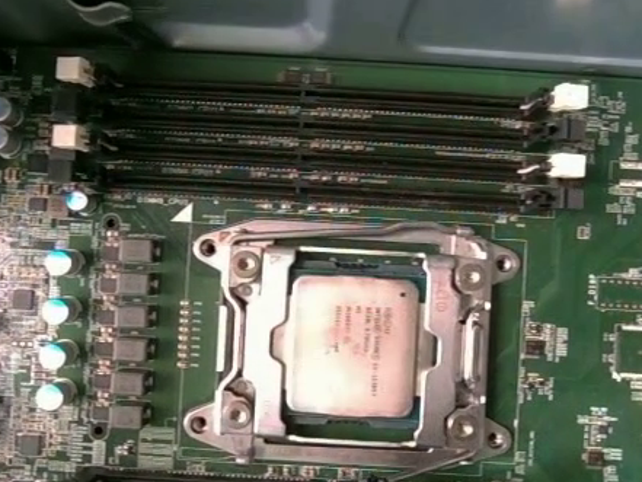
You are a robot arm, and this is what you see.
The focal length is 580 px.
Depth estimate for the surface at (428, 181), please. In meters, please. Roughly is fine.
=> about 0.18 metres
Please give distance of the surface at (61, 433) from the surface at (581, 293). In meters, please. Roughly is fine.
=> about 0.17 metres
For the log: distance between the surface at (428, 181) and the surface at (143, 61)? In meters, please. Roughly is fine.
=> about 0.10 metres
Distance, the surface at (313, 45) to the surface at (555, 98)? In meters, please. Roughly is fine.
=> about 0.07 metres
